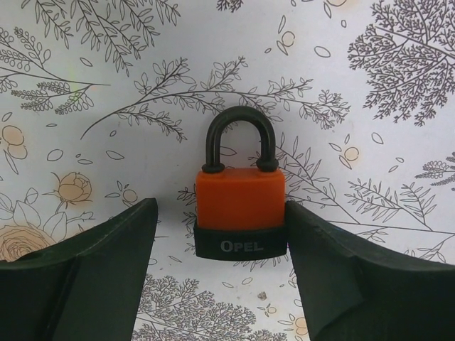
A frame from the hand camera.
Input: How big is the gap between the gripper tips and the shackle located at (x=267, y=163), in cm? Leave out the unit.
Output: 3.7
